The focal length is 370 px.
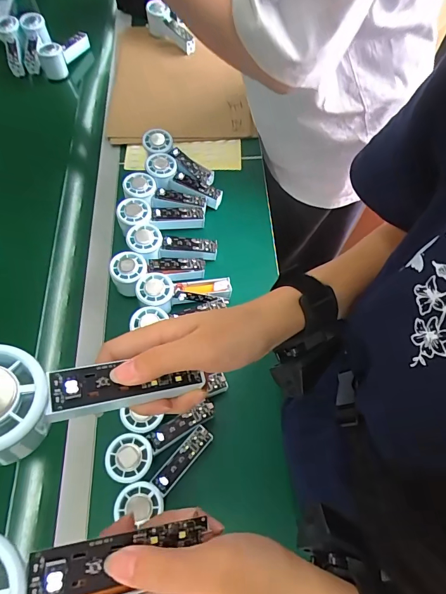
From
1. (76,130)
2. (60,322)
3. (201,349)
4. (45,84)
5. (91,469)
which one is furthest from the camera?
(76,130)

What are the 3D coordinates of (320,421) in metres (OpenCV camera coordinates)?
(0.092, 0.117, 0.348)

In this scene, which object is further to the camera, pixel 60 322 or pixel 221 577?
pixel 60 322

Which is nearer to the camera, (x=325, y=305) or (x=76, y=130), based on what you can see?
(x=325, y=305)

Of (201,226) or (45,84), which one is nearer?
(201,226)

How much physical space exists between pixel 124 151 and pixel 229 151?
0.22 metres

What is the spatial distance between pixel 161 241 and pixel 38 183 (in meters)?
0.68

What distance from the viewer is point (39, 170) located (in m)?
1.04

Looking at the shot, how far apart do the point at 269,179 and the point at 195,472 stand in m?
0.56

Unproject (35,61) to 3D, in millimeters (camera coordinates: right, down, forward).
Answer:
(-414, -520, 815)

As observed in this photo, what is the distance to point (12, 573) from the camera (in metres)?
0.16

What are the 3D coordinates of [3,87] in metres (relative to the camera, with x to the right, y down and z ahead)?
(-0.500, -0.479, 0.843)

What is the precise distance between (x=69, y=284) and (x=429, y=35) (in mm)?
669

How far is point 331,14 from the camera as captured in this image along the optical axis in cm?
37.3

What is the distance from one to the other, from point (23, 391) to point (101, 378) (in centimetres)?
4.3

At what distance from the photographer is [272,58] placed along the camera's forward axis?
38.1cm

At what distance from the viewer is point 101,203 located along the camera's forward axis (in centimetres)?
68.5

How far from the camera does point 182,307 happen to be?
0.60 metres

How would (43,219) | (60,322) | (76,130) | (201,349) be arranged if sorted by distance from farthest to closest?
(43,219) > (76,130) > (60,322) > (201,349)

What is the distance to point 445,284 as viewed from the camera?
189 millimetres

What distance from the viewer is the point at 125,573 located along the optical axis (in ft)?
0.58

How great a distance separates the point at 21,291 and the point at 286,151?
105.8cm

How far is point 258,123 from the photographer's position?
0.61 m
